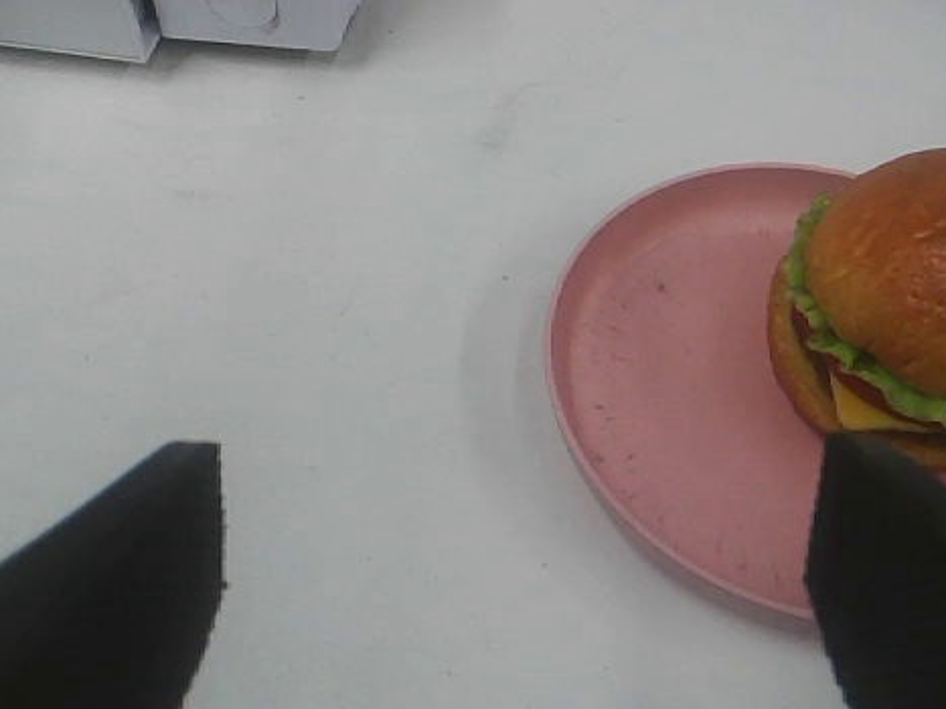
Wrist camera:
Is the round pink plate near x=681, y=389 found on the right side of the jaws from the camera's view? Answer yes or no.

Yes

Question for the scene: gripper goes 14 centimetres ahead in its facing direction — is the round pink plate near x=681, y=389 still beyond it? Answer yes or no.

Yes

